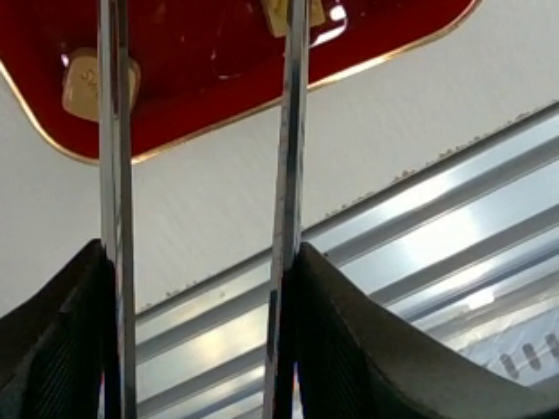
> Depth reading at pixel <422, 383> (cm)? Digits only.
8
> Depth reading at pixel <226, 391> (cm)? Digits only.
34
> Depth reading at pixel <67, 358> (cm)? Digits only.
9
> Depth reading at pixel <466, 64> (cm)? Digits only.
27
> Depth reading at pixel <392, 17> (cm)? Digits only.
25
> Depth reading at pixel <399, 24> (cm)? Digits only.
25
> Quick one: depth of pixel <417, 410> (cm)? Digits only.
7
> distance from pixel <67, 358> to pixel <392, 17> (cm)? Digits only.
19
